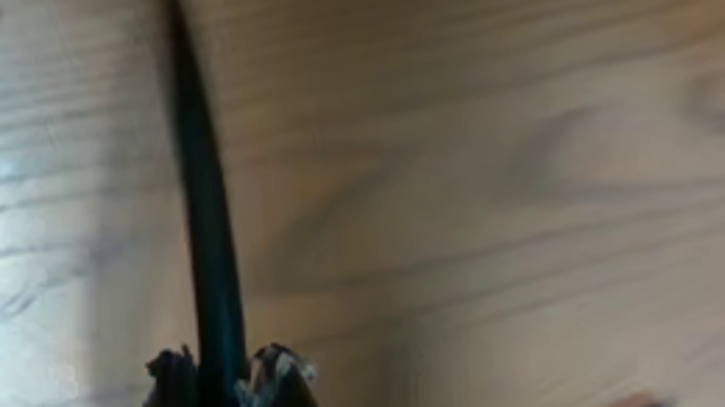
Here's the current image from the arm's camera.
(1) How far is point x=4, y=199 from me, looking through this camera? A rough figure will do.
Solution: 9 inches
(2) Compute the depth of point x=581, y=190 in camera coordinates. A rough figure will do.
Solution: 14 inches
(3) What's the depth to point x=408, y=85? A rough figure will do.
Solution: 11 inches
